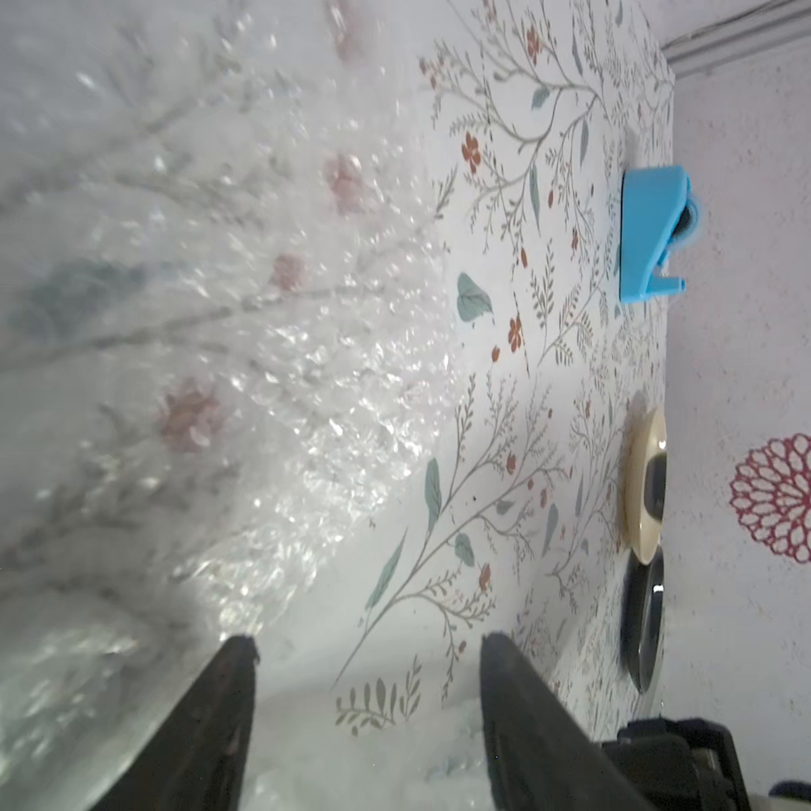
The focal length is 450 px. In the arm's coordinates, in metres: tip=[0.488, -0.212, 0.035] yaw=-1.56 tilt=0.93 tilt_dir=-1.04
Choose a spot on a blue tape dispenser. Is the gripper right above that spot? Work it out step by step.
Blue tape dispenser: at (650, 231)
Going straight down, the gripper lands at: (301, 612)
Gap right in the image ~ 0.336 m
Gap up in the image ~ 0.159 m
Image right, in the arm's axes = (cos(yaw), sin(yaw)) = (cos(-1.56), sin(-1.56)) = (0.011, -1.000)
Image up, in the arm's axes = (-sin(yaw), cos(yaw)) = (1.000, 0.011)
Move = gap right * image right + gap up * image up = 0.336 * (0.011, -1.000) + 0.159 * (1.000, 0.011) = (0.163, -0.334) m
Target = tip + move = (0.488, -0.212) + (0.163, -0.334) = (0.651, -0.546) m
Length of the move = sqrt(0.163**2 + (-0.334)**2) = 0.372 m
Lined up (within 0.02 m)? 0.372 >= 0.02, so no
